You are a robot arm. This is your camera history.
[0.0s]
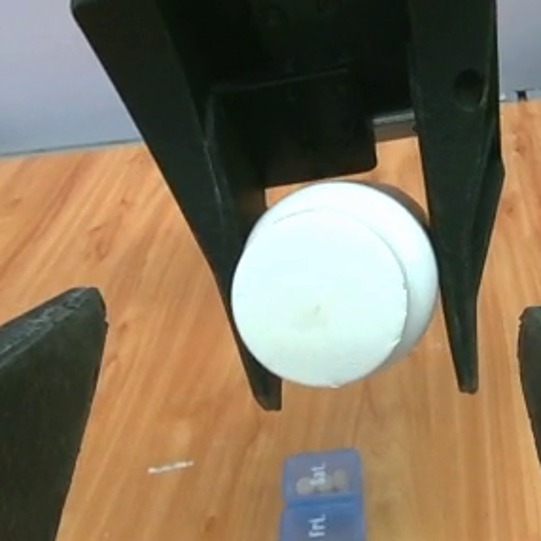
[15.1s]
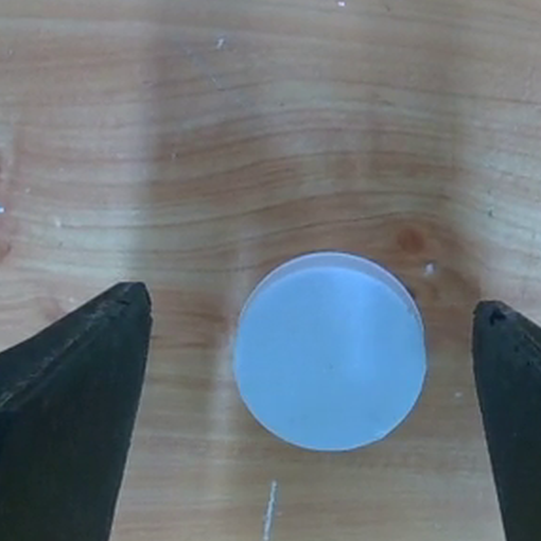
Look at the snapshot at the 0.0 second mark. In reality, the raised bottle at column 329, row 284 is 4.8 cm wide.
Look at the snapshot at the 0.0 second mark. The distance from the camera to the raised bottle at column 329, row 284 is 15.9 cm.
